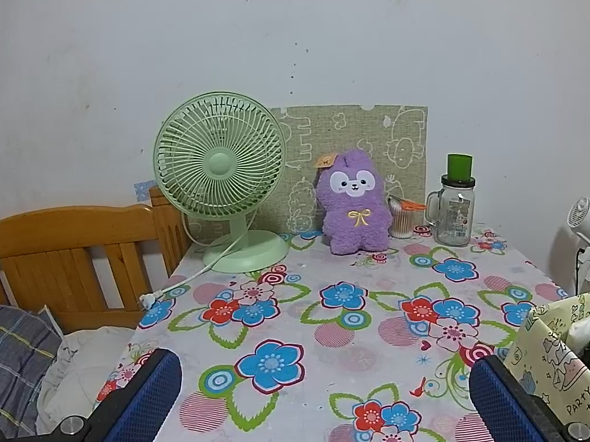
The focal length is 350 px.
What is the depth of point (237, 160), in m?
0.512
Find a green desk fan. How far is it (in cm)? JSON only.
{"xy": [220, 144], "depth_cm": 50.0}
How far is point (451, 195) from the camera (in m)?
0.661
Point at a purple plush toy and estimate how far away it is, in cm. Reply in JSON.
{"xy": [348, 191], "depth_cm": 67.5}
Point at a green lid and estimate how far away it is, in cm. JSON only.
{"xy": [459, 162], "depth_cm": 63.4}
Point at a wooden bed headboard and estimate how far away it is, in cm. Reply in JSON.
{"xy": [41, 254], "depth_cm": 72.0}
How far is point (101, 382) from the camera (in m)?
0.456
